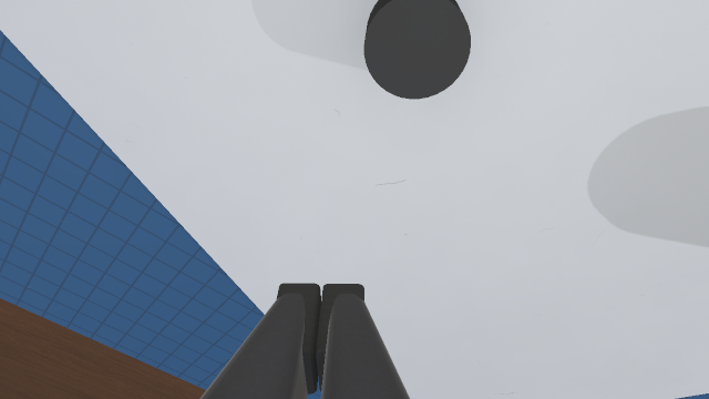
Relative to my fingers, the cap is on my right.
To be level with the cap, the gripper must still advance 9.3 centimetres.
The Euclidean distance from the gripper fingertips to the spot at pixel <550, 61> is 14.2 centimetres.
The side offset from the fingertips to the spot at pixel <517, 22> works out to 7.0 centimetres to the right.
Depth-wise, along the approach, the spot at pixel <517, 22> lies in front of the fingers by 11.1 centimetres.
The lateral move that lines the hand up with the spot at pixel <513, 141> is 8.0 centimetres to the right.
